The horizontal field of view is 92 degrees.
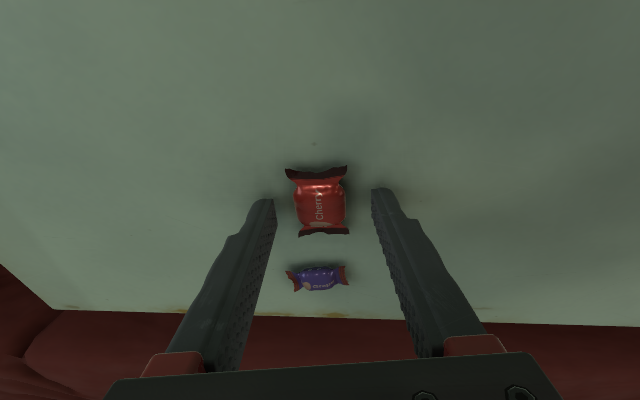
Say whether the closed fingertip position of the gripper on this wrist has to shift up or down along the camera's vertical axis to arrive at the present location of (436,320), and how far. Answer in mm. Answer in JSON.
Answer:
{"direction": "down", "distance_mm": 27}

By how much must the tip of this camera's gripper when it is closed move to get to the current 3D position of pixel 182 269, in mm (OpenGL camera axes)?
(-101, -46, -55)

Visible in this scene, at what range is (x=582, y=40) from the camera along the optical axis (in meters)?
0.116

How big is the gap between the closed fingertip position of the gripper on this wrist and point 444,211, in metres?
0.072

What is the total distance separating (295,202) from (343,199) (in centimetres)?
2.6

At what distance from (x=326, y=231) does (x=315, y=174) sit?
0.045m

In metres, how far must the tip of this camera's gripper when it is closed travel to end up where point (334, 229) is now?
0.020

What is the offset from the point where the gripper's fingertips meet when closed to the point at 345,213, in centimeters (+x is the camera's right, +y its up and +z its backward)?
(1.2, -0.4, -0.3)

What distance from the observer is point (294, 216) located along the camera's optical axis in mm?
183

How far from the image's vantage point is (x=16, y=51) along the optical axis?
119 mm

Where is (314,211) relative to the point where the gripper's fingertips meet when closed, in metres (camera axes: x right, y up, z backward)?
(-0.005, -0.002, 0.005)

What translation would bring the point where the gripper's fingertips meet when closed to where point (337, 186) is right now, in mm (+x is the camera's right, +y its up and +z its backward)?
(7, 11, 11)

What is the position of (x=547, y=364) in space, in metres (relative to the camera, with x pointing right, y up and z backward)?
(0.275, -0.199, -0.372)

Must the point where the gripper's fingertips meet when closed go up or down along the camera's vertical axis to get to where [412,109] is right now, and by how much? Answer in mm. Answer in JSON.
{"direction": "up", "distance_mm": 44}

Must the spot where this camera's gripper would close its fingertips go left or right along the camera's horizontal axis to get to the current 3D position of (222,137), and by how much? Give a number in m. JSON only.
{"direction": "left", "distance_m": 0.048}

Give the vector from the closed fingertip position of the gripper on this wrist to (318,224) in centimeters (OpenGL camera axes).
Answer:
(-0.3, -1.0, -0.2)

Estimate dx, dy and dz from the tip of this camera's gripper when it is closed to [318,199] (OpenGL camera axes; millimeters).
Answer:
(-2, 4, 11)

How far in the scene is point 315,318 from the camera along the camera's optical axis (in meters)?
0.392

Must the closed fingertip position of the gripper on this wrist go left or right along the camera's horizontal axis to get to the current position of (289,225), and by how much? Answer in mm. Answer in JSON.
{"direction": "left", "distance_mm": 20}
